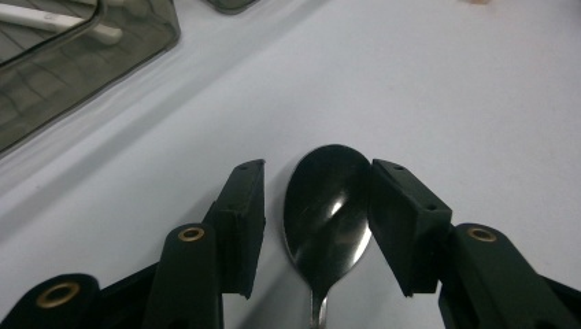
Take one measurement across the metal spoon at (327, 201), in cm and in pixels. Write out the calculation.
Real span ≈ 5.1 cm
Edge pixels: (327, 145), (327, 295)
Span in pixels = 295 - 145 = 150 px
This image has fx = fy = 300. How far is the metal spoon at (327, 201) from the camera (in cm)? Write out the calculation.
Distance from the camera = focal length · real span / span in pixels = 300 · 5.1 / 150 = 10.2 cm
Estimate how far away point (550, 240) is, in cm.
12.6
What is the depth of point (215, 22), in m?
0.163
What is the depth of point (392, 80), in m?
0.159
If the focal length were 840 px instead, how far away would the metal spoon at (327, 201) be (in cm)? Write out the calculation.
Distance from the camera = focal length · real span / span in pixels = 840 · 5.1 / 150 = 28.6 cm
